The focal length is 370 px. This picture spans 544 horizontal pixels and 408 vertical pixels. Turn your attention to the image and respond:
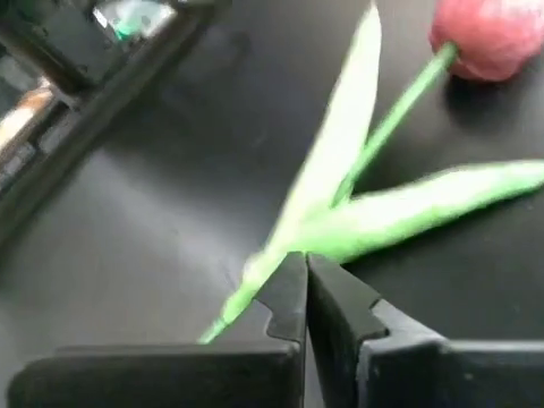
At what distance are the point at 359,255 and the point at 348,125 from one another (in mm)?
49

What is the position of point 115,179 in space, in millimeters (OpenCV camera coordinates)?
(-94, -15, 221)

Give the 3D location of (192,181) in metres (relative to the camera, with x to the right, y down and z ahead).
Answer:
(-0.040, -0.011, 0.184)

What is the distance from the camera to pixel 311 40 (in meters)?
0.193

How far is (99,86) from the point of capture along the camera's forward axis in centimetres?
24.6

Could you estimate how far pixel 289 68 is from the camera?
7.50 inches

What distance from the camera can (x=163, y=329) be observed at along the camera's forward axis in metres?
0.145

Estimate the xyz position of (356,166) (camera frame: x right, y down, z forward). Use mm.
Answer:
(29, -13, 128)

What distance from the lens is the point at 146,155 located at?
0.710 ft

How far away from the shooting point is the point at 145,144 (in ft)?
0.734

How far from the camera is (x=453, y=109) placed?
13.1cm

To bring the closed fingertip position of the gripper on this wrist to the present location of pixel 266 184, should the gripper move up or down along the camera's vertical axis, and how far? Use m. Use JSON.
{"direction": "up", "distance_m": 0.027}

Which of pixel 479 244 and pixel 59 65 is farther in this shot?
pixel 59 65

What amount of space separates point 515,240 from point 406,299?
0.034 m

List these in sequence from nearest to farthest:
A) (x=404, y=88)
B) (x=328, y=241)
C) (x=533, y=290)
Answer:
1. (x=533, y=290)
2. (x=328, y=241)
3. (x=404, y=88)

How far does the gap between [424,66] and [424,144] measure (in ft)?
0.132

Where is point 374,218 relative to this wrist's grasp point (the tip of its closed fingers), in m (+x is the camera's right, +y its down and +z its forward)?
(0.021, -0.014, 0.006)

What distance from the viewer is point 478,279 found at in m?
0.100

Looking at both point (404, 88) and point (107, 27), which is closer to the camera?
point (404, 88)

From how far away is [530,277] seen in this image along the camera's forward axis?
0.309 ft

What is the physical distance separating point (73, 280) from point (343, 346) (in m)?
0.170

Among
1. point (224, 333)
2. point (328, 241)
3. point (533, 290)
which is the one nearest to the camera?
point (224, 333)

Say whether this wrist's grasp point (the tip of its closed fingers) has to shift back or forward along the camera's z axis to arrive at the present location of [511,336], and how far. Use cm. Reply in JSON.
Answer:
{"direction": "back", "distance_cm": 1.9}

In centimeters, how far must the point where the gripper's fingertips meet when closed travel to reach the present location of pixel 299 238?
1.7

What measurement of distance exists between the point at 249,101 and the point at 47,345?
155mm

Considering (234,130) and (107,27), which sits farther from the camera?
(107,27)

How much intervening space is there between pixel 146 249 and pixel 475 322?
0.138m
